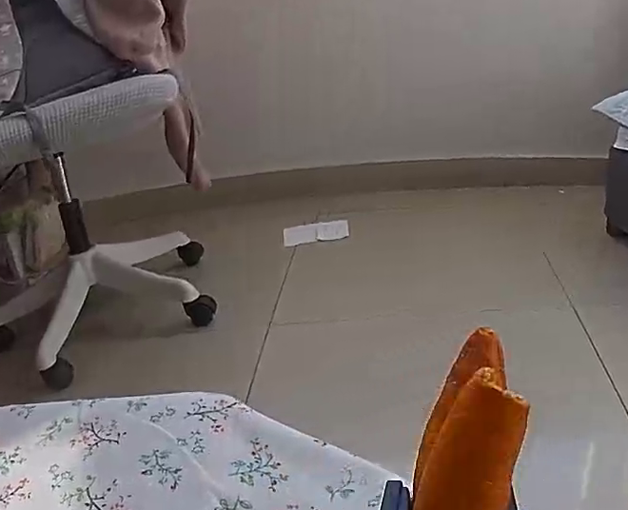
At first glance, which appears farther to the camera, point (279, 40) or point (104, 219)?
point (104, 219)

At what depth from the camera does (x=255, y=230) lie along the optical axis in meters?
1.599

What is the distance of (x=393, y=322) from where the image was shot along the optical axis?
1081 millimetres

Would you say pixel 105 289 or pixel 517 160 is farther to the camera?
pixel 517 160

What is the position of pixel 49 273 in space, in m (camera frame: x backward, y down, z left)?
(-1.236, 0.019, 0.601)

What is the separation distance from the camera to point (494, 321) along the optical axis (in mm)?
1038

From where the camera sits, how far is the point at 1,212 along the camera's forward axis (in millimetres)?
1530

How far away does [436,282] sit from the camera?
47.23 inches

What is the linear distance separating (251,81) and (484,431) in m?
1.735

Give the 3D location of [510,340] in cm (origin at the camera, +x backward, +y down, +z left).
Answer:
(-97.2, 14.5, -34.0)

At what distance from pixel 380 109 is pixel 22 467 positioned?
1463 millimetres

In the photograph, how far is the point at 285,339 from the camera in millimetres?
1086

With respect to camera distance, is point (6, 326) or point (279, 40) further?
point (279, 40)

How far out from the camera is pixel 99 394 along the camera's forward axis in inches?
39.56

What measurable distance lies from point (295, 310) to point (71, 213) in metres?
0.531

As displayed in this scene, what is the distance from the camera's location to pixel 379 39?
1.624 metres

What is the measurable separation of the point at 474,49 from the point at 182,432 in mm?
1463

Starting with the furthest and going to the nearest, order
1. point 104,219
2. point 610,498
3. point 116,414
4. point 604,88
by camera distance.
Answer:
point 104,219 → point 604,88 → point 610,498 → point 116,414

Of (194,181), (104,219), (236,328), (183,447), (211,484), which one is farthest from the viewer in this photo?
(104,219)

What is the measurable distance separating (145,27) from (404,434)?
828 mm

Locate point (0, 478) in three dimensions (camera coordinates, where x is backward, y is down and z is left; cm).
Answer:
(-44.7, 17.8, 29.3)

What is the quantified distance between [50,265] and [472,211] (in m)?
1.252

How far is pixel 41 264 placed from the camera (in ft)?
5.472
